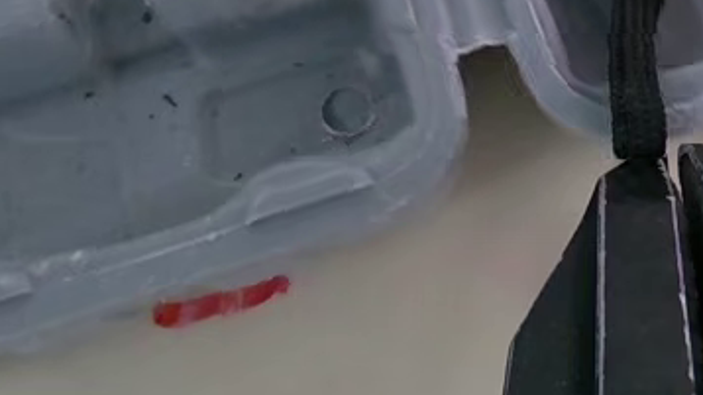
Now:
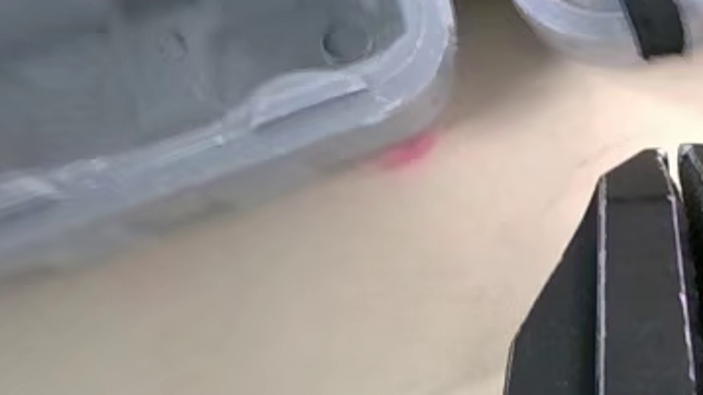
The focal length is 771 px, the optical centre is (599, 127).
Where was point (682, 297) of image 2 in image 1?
on the gripper
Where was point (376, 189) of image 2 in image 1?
out of view
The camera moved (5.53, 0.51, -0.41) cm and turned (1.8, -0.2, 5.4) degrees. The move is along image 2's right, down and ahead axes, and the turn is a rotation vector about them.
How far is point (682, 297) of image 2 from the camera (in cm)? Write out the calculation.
In image 1: it moves with the camera, so can't triangulate
Depth by eye ≈ 6.5 cm
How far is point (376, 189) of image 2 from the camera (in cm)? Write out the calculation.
In image 1: out of view, so can't triangulate
Depth by eye ≈ 11.7 cm
